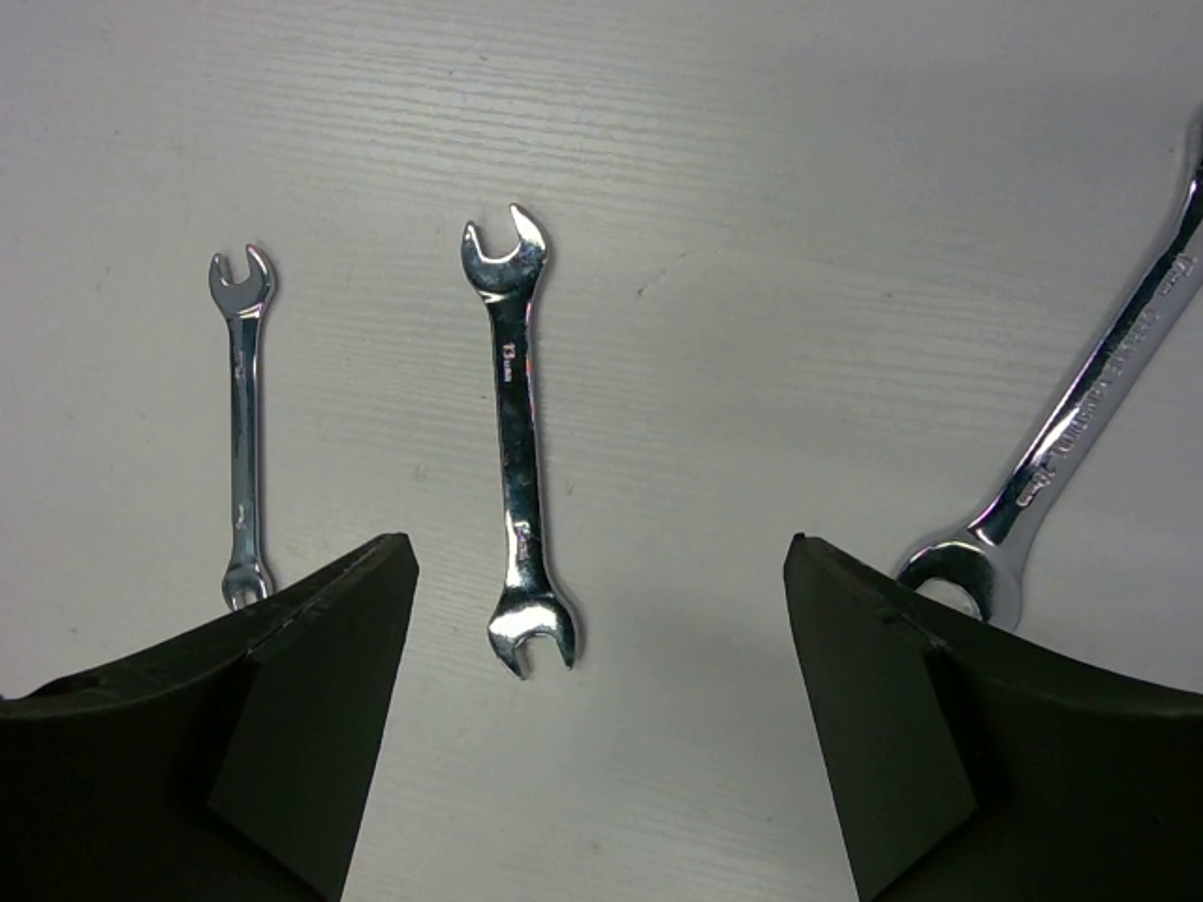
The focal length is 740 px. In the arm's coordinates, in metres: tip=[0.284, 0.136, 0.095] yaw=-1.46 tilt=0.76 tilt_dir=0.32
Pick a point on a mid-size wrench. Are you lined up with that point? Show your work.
Mid-size wrench: at (517, 442)
Going straight down, the gripper lands at: (654, 479)
Offset right in the picture ≈ -0.046 m
Offset up in the picture ≈ 0.012 m
Picture right, in the arm's axes = (cos(yaw), sin(yaw)) = (cos(-1.46), sin(-1.46)) = (0.111, -0.994)
Picture up, in the arm's axes = (-sin(yaw), cos(yaw)) = (0.994, 0.111)
Move = offset right · picture right + offset up · picture up = -0.046 · (0.111, -0.994) + 0.012 · (0.994, 0.111) = (0.007, 0.047) m
New position = tip + move = (0.284, 0.136) + (0.007, 0.047) = (0.291, 0.183) m
Distance to move = √(0.007² + 0.047²) = 0.048 m
Lined up (within 0.02 m)? 0.048 ≥ 0.02, so no
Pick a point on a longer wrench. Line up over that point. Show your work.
Longer wrench: at (1081, 404)
Going straight down, the gripper lands at: (654, 479)
Offset right in the picture ≈ 0.124 m
Offset up in the picture ≈ 0.025 m
Picture right, in the arm's axes = (cos(yaw), sin(yaw)) = (cos(-1.46), sin(-1.46)) = (0.111, -0.994)
Picture up, in the arm's axes = (-sin(yaw), cos(yaw)) = (0.994, 0.111)
Move = offset right · picture right + offset up · picture up = 0.124 · (0.111, -0.994) + 0.025 · (0.994, 0.111) = (0.039, -0.120) m
New position = tip + move = (0.284, 0.136) + (0.039, -0.120) = (0.323, 0.016) m
Distance to move = √(0.039² + (-0.120)²) = 0.126 m
Already lined up (within 0.02 m)? 0.126 ≥ 0.02, so no
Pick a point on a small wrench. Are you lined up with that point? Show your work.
Small wrench: at (239, 427)
Going straight down, the gripper lands at: (654, 479)
Offset right in the picture ≈ -0.152 m
Offset up in the picture ≈ 0.016 m
Picture right, in the arm's axes = (cos(yaw), sin(yaw)) = (cos(-1.46), sin(-1.46)) = (0.111, -0.994)
Picture up, in the arm's axes = (-sin(yaw), cos(yaw)) = (0.994, 0.111)
Move = offset right · picture right + offset up · picture up = -0.152 · (0.111, -0.994) + 0.016 · (0.994, 0.111) = (-0.001, 0.153) m
New position = tip + move = (0.284, 0.136) + (-0.001, 0.153) = (0.283, 0.289) m
Distance to move = √((-0.001)² + 0.153²) = 0.153 m
Lined up (within 0.02 m)? 0.153 ≥ 0.02, so no
